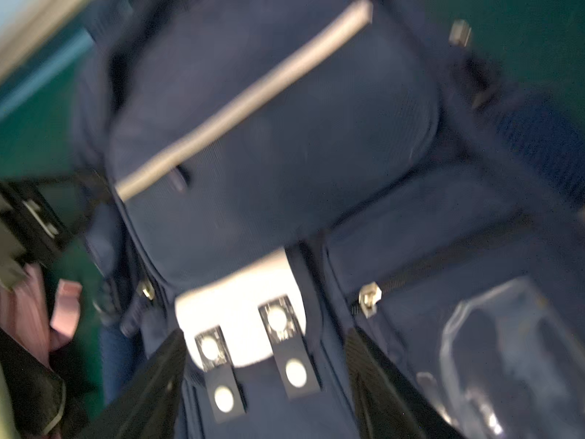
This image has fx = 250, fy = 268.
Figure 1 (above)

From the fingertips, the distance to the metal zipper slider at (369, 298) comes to 127 millimeters.
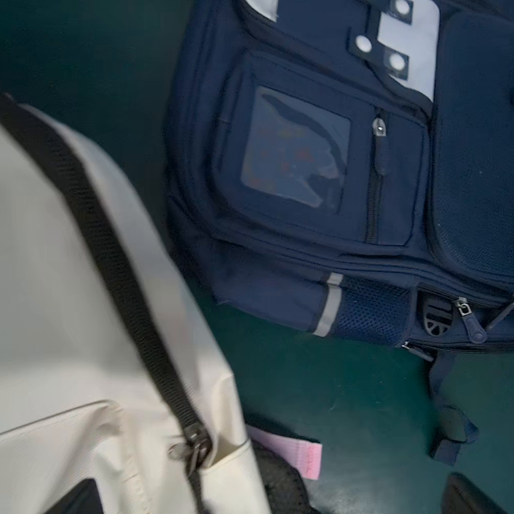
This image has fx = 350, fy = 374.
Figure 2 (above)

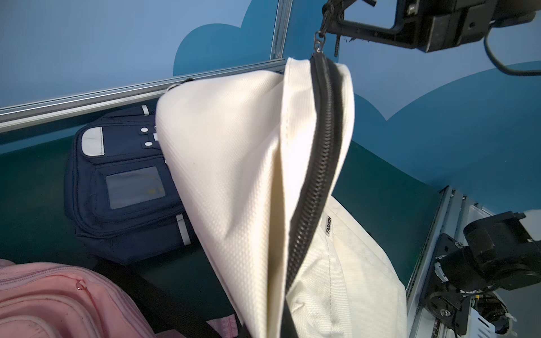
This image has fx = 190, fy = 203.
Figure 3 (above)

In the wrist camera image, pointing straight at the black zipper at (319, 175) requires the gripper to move up.
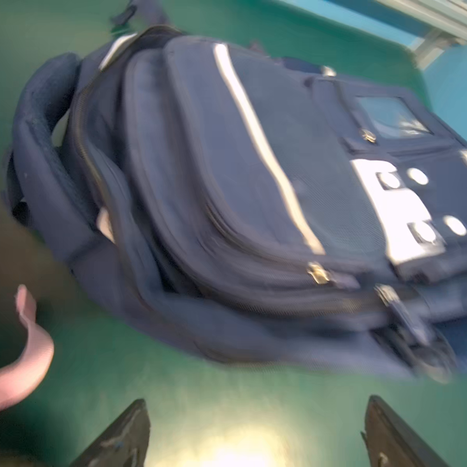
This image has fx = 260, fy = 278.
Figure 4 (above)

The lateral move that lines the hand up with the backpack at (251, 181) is 5 millimeters left.
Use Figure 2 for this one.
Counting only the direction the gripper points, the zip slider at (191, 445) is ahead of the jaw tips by 57 millimeters.
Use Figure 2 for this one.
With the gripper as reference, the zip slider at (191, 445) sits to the left.
